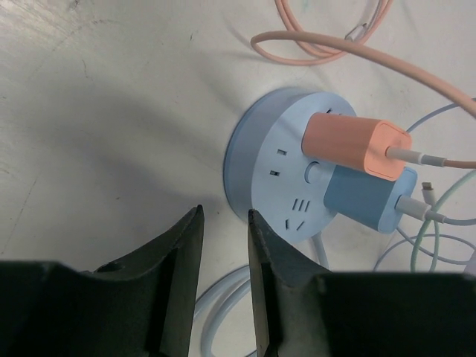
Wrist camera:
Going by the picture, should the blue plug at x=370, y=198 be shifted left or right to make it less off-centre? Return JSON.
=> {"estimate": "left"}
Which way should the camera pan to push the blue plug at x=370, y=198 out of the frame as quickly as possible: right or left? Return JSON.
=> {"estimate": "left"}
